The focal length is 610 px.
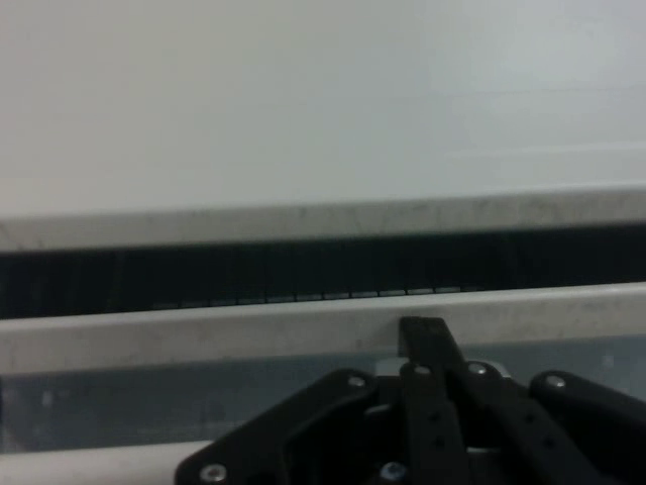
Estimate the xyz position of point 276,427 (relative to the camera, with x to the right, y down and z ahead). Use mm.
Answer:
(-9, 35, 114)

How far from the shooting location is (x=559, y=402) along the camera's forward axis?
0.13 m

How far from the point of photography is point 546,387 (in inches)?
5.15

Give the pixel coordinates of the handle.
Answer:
(82, 466)

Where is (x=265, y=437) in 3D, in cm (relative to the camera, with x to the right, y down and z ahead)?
(-1.0, 3.5, 11.0)

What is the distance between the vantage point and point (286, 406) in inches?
4.78

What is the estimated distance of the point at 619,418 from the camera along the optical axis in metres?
0.12

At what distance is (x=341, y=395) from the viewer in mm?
125

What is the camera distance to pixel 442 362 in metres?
0.14

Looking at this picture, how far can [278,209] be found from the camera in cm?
18.8

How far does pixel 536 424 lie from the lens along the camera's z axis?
110 mm
